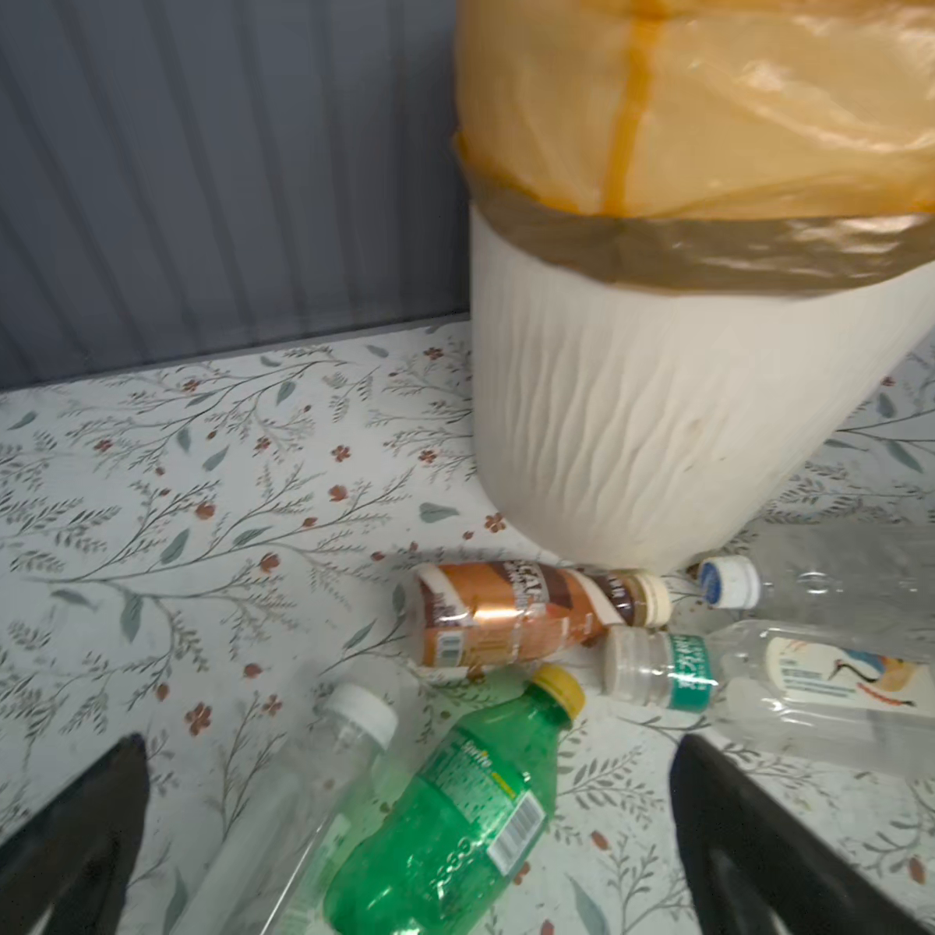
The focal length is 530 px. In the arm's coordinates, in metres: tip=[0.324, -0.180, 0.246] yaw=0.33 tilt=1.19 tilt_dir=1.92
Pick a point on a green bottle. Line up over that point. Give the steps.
Green bottle: at (424, 878)
Going straight down, the gripper lands at: (419, 883)
Offset right in the picture ~ 0.002 m
Offset up in the picture ~ 0.002 m
Picture right, in the arm's axes = (cos(yaw), sin(yaw)) = (cos(0.33), sin(0.33)) = (0.946, 0.324)
Picture up, in the arm's axes = (-sin(yaw), cos(yaw)) = (-0.324, 0.946)
Move = offset right * picture right + offset up * picture up = 0.002 * (0.946, 0.324) + 0.002 * (-0.324, 0.946) = (0.001, 0.003) m
New position = tip + move = (0.324, -0.180) + (0.001, 0.003) = (0.325, -0.177) m
Distance to move = sqrt(0.001**2 + 0.003**2) = 0.003 m
Lined up already (within 0.02 m)? 0.003 < 0.02, so yes
